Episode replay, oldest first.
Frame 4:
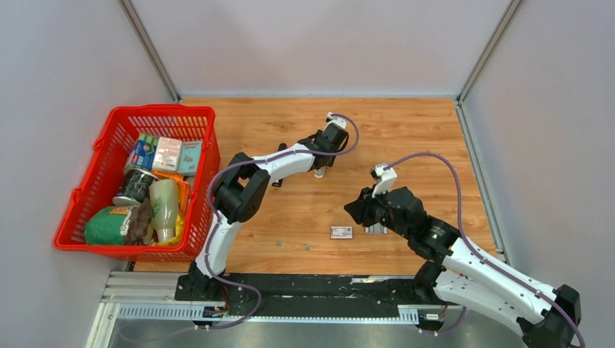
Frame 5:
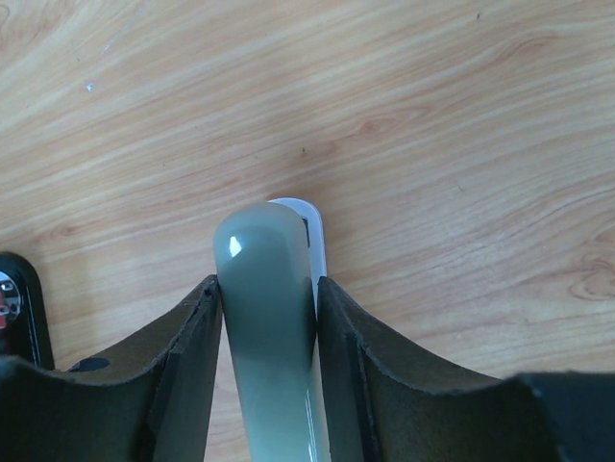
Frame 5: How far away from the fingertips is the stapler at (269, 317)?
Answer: About 2.3cm
